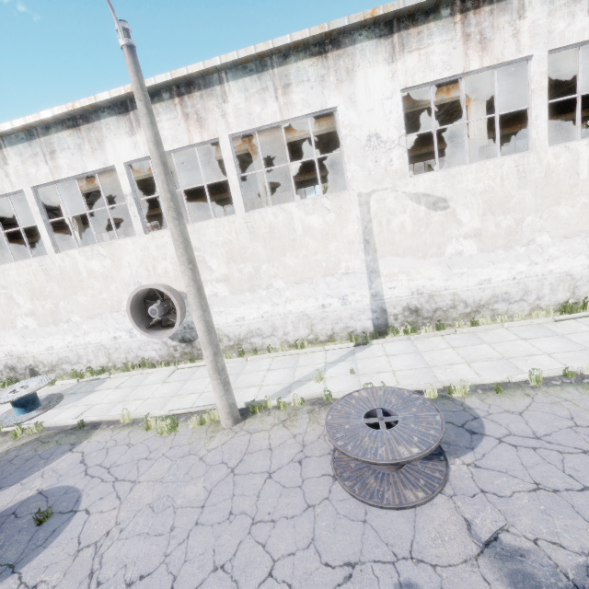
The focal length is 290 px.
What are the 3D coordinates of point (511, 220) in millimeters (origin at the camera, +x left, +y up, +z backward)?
(-7106, 2429, -9656)

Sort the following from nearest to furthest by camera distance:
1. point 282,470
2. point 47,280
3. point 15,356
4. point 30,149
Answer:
1. point 282,470
2. point 30,149
3. point 47,280
4. point 15,356

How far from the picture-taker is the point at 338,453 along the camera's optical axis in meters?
5.88

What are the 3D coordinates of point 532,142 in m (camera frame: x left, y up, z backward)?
(-7.42, 4.75, -9.18)

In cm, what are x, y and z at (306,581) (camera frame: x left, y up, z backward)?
(-15, -381, -392)

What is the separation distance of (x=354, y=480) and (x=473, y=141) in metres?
13.1

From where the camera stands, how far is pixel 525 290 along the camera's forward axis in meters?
10.1

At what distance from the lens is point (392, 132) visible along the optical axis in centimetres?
947

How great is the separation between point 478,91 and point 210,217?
3181cm

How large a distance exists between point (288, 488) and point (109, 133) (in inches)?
492

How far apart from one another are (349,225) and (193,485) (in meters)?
8.59

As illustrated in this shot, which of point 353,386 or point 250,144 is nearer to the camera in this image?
point 353,386

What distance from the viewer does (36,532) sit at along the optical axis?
18.1 ft

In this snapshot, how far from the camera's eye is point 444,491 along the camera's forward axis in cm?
473

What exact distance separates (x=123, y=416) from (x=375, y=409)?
7.31 meters

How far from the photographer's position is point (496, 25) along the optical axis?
848 centimetres

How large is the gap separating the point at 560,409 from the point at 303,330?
7.53m

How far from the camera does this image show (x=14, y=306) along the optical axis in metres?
12.9

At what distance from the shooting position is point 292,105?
31.6ft

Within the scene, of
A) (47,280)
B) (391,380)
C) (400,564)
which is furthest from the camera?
(47,280)

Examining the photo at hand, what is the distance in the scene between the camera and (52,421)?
9266 mm

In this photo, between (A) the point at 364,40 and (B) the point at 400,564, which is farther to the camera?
(A) the point at 364,40
